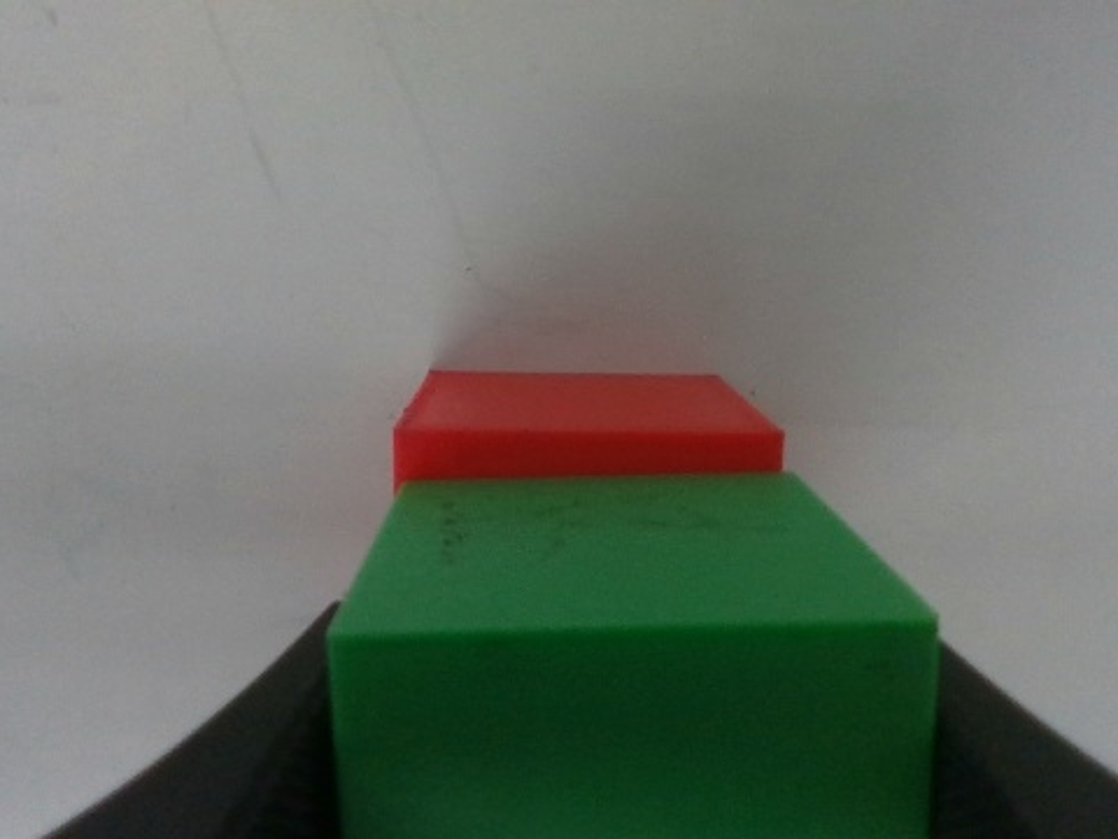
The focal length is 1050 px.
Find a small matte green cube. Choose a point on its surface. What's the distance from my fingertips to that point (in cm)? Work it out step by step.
Where the fingertips would meet: at (613, 698), depth ≈ 11.9 cm
Small matte green cube: at (634, 649), depth ≈ 9.9 cm
Ahead = object depth − fingertip depth = 9.9 − 11.9 = -2.0 cm
Right of the fingertips ≈ 0.1 cm
Down from the fingertips ≈ -1.0 cm
Distance = √(ahead² + right² + down²) = √((-2.0)² + 0.1² + (-1.0)²) = 2.2 cm
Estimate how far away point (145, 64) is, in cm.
16.0
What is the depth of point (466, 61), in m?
0.16
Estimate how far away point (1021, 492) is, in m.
0.18
